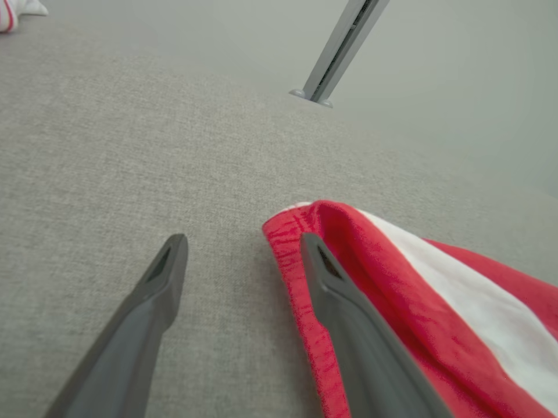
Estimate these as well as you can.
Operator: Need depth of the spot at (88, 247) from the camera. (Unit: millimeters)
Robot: 112 millimeters
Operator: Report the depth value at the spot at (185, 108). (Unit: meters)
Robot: 0.202 meters
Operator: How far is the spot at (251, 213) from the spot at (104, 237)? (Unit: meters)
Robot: 0.075 meters
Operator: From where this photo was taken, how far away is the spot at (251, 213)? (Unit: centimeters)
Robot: 16.1 centimeters
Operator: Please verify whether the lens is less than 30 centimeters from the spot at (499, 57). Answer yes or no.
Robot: no
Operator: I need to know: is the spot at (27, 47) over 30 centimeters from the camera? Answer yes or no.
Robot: no
